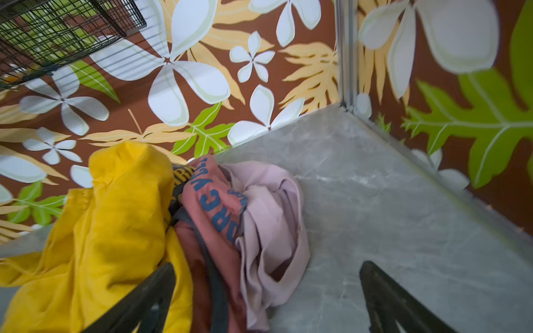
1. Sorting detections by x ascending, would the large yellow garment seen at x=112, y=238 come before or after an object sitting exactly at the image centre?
before
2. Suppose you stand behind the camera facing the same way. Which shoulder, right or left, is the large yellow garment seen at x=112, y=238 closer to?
left
